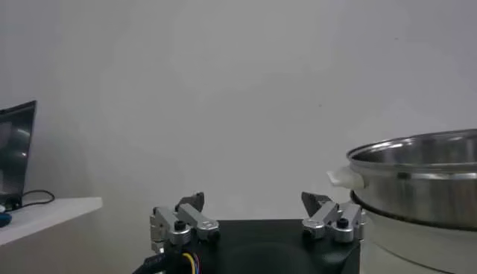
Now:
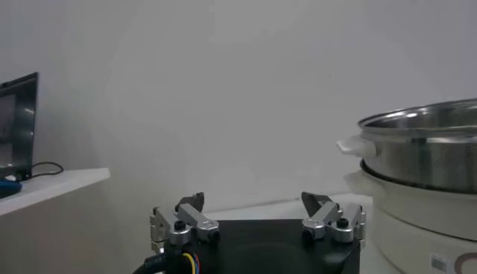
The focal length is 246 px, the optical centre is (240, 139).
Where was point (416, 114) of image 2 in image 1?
[401, 144]
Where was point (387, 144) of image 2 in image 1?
[374, 178]
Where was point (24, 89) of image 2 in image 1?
[21, 116]
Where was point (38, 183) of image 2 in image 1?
[29, 214]
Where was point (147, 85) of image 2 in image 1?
[143, 113]
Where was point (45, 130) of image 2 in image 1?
[39, 156]
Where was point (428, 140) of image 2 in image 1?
[413, 175]
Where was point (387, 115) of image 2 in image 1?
[374, 146]
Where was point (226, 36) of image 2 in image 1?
[221, 67]
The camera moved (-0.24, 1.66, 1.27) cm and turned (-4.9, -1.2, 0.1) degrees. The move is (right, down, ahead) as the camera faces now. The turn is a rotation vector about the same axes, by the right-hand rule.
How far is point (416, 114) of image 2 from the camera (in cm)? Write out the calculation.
Same point in image 1: (401, 144)
Lens distortion: small
Without the rotation = (401, 144) rotated by (4.9, 1.2, -0.1) degrees = (409, 123)
Shift in y = 123 - 114 = 9 px, too small to triangulate
Depth by eye ≈ 45.8 cm
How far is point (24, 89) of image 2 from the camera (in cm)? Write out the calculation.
Same point in image 1: (21, 116)
Lens distortion: small
Without the rotation = (21, 116) rotated by (4.9, 1.2, -0.1) degrees = (28, 96)
Shift in y = 96 - 89 = 7 px, too small to triangulate
Depth by eye ≈ 62.0 cm
